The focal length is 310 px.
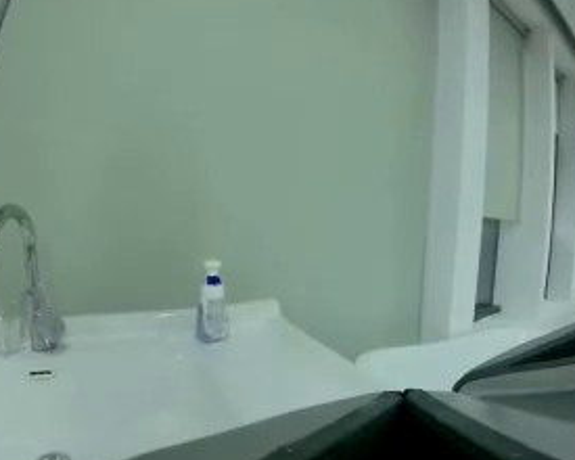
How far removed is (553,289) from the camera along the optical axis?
1.886 metres

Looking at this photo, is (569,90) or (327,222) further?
(569,90)

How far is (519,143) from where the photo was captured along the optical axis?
5.273 ft

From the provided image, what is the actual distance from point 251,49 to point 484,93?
103.1cm

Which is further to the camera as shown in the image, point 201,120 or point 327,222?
point 327,222

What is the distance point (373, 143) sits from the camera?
1123 millimetres

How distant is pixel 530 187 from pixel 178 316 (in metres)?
1.995

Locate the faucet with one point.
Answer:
(32, 258)

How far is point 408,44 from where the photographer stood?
116.6cm

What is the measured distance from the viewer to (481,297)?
5.685 feet

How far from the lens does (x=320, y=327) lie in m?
1.068

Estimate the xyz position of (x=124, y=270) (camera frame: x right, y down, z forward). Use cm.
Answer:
(-41.5, 9.7, 81.1)

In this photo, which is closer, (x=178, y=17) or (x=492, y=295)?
(x=178, y=17)

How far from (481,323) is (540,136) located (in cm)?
128.8

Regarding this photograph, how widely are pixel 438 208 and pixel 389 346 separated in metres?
0.637

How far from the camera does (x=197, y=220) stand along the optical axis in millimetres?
885

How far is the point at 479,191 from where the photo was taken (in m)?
1.194

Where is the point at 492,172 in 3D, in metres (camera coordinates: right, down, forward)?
(1.111, -0.342, 1.476)
